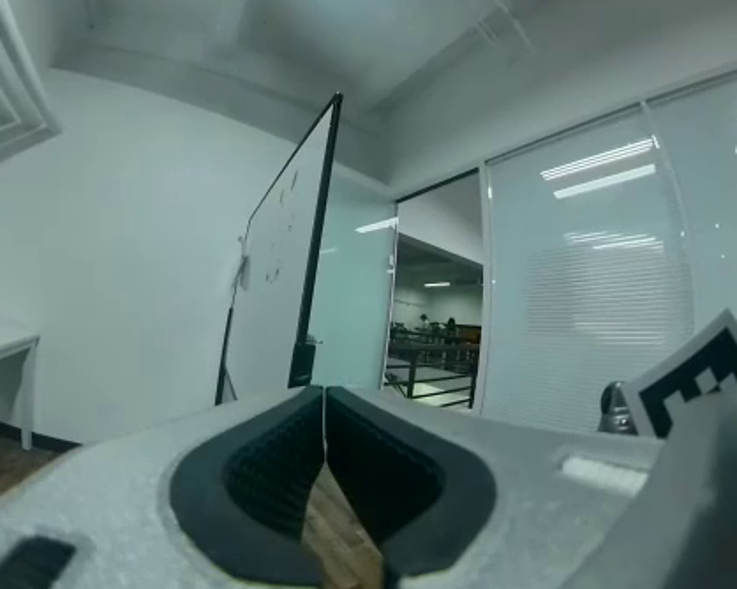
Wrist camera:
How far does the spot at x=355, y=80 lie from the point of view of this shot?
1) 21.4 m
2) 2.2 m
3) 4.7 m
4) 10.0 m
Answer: 2) 2.2 m
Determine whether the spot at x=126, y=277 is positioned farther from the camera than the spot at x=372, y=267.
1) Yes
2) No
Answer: 2) No
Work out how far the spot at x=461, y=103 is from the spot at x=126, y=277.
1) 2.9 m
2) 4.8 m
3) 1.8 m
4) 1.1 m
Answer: 1) 2.9 m
